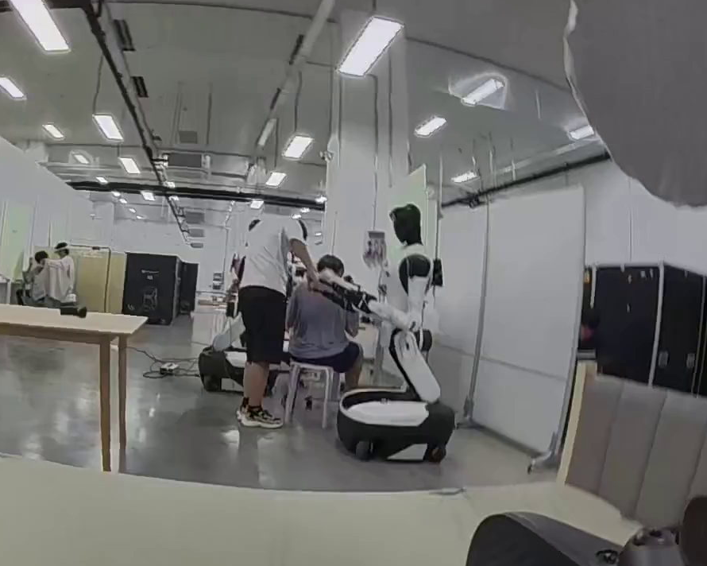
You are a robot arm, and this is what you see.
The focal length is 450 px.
Operator: Distance of point <492, 111> from the lens in cm?
Robot: 843 cm from the camera.
Operator: How far off is point <566, 118> from whoever took this picture in cm?
Robot: Somewhere near 842 cm.
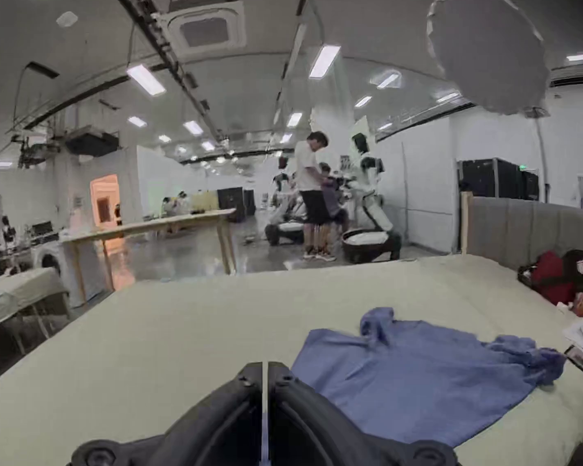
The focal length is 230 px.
Operator: Distance of point <151, 285> from the lens in cm?
Robot: 99 cm from the camera.
Operator: How far off is point <241, 181> from whoever took this picture in cm?
Robot: Somewhere near 827 cm.
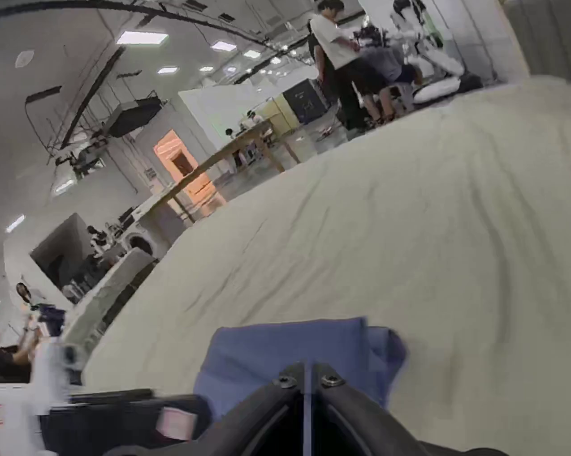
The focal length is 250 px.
Operator: Distance of point <436, 97> from the lens in cm?
Robot: 183 cm from the camera.
Operator: How far off is point <350, 293> from whoever took this picture in cm?
Robot: Somewhere near 30 cm.
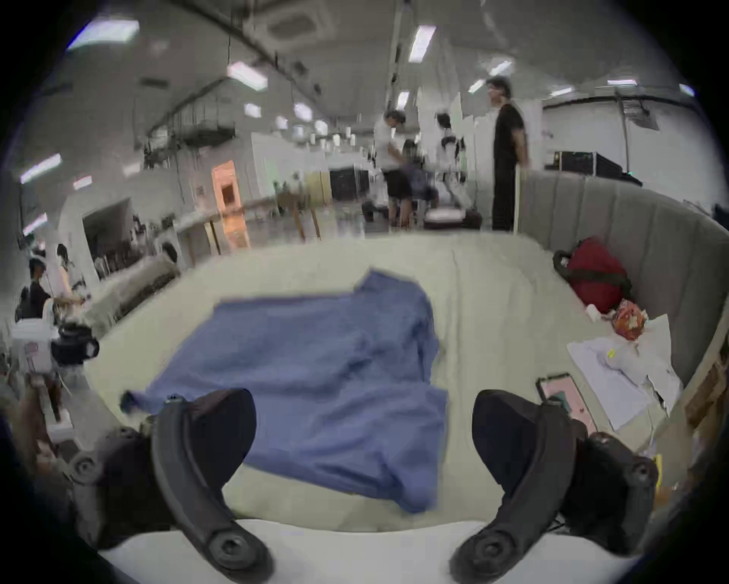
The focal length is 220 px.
Operator: Distance of point <483, 206> from the lens in cm?
Robot: 320 cm from the camera.
Operator: How far off is point <301, 393> from whoever took this picture in cm?
Robot: Somewhere near 31 cm.
